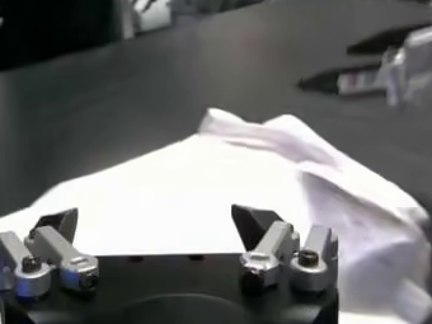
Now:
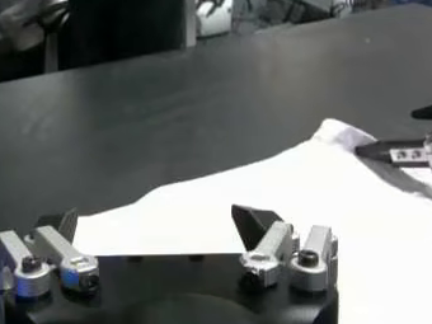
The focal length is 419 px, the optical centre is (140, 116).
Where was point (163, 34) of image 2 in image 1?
[98, 32]
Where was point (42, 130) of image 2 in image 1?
out of view
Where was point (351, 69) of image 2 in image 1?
[265, 52]
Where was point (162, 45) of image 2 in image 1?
[95, 43]
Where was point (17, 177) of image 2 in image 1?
out of view
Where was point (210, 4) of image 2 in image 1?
out of view
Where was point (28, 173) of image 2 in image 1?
out of view
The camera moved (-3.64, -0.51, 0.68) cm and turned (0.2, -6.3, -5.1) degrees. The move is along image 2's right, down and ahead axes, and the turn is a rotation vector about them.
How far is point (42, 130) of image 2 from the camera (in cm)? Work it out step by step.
Same point in image 1: out of view, so can't triangulate
Depth ≈ 45.8 cm
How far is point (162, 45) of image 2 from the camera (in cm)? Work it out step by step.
Same point in image 1: (95, 43)
Lens distortion: small
Without the rotation = (95, 43) rotated by (-0.2, 6.3, 5.1) degrees = (148, 43)
Disparity in x = 148 - 162 = -14 px
Pixels from centre = 148 - 140 = 8 px
Depth = (focal length · move right - pixels from centre · move ahead) / disparity = (419 · (-3.64) - 8 · 0.68) / (-14) = (-1525.16 - 5.44) / (-14) = -1530.6 / (-14) = 109.3 cm
